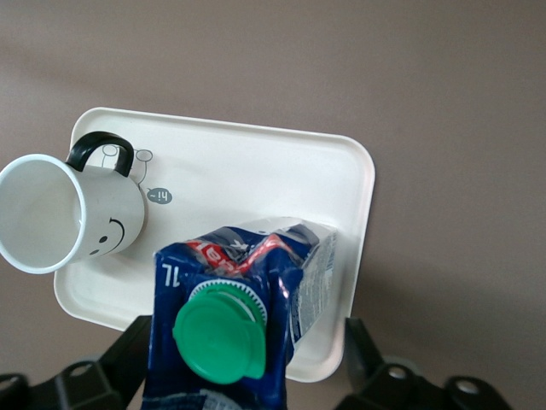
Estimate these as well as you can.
Query: Which direction should the green cap at (218, 330) be pushed, away from the camera or toward the camera, so it ends up the same distance from the lens as the cup?
Result: away from the camera
Query: Seen from the camera, to align the gripper with the cup, should I move the cup right or left?
Result: right
Query: Cutting the print down the middle and keeping only the right piece, would you still have most of the cup?
Result: no
Query: If the cup and the green cap at (218, 330) were towed in a line straight toward the camera, would the green cap at (218, 330) be in front?
Result: yes
Query: With scissors working down from the picture's top, which of the cup or the green cap at (218, 330) do they reach first?
Result: the cup
